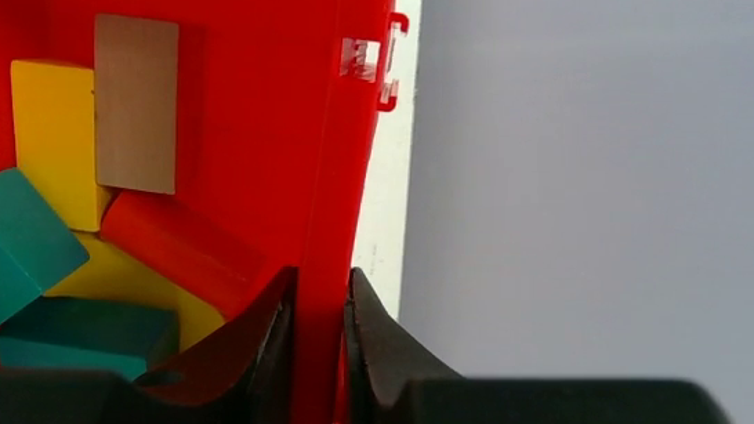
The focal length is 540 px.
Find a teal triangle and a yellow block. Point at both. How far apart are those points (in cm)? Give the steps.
Teal triangle: pixel (17, 249), depth ≈ 17.5 cm
Yellow block: pixel (54, 101), depth ≈ 18.1 cm
Gap in the image plane ≈ 5.0 cm
Depth gap = 18.1 - 17.5 = 0.6 cm
Distance = √(gap in the image plane² + depth gap²) = √(5.0² + 0.6²) = 5.0 cm
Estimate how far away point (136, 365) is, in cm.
17.4
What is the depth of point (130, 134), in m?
0.186
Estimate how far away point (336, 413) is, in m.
0.117
